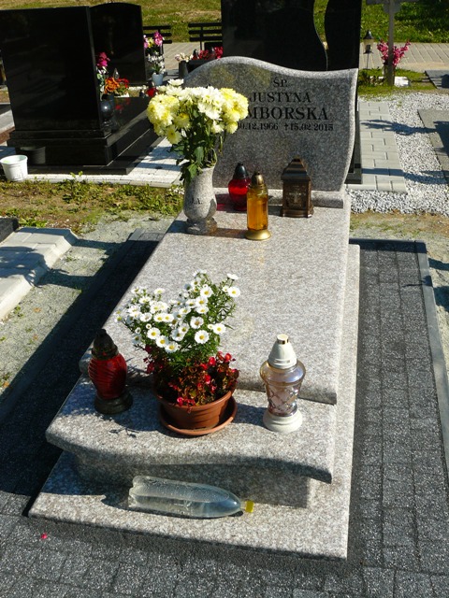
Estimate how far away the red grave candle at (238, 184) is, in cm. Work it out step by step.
Edge pixels: (241, 163), (235, 211)
Actual size ~ 21.0 cm
Size in pixels = sqrt((241 - 235)**2 + (211 - 163)**2) = 48 px
Focal length ~ 620 px
Distance = focal length * actual size / size in pixels = 620 * 21.0 / 48 = 271.2 cm
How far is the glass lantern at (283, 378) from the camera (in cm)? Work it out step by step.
Edge pixels: (282, 334), (282, 433)
Actual size ~ 25.1 cm
Size in pixels = 433 - 334 = 99 px
Distance = focal length * actual size / size in pixels = 620 * 25.1 / 99 = 157.2 cm
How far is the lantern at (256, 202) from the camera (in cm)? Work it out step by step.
Edge pixels: (258, 172), (257, 240)
Actual size ~ 28.6 cm
Size in pixels = sqrt((258 - 257)**2 + (240 - 172)**2) = 68 px
Distance = focal length * actual size / size in pixels = 620 * 28.6 / 68 = 260.8 cm
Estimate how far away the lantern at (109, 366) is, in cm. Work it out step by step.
Edge pixels: (99, 329), (118, 413)
Actual size ~ 24.3 cm
Size in pixels = sqrt((118 - 99)**2 + (413 - 329)**2) = 86 px
Distance = focal length * actual size / size in pixels = 620 * 24.3 / 86 = 175.2 cm
